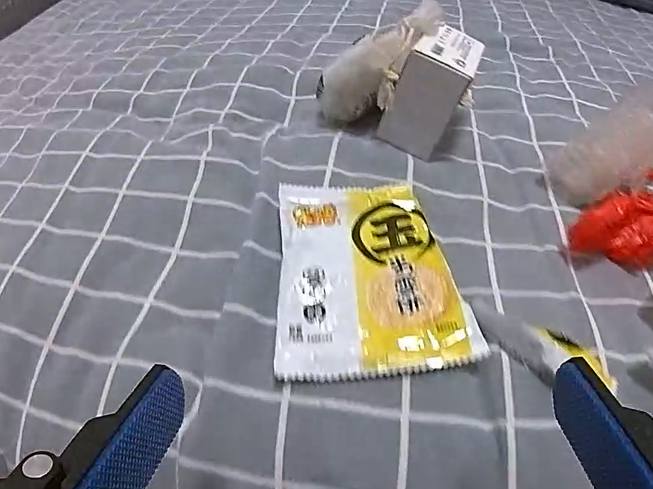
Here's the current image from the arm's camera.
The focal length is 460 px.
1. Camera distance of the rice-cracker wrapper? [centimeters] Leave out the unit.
20.6
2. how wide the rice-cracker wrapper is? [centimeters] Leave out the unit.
8.1
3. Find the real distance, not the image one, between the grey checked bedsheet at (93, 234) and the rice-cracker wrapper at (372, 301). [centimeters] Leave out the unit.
17.3
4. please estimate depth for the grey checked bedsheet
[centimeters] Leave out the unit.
24.3
